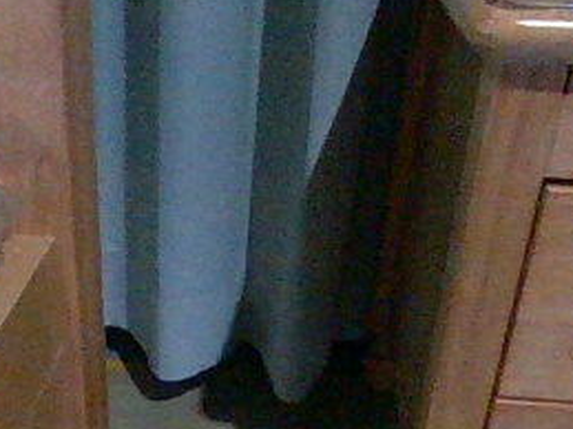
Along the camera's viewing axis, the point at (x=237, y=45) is 0.800 metres out.
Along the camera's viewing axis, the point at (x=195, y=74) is 0.796 metres out.
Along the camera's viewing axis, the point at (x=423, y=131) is 0.720 metres out.
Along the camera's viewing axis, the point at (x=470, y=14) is 0.461 metres out.
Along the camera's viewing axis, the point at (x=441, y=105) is 0.625 metres out.
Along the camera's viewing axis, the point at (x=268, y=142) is 0.863 metres out.
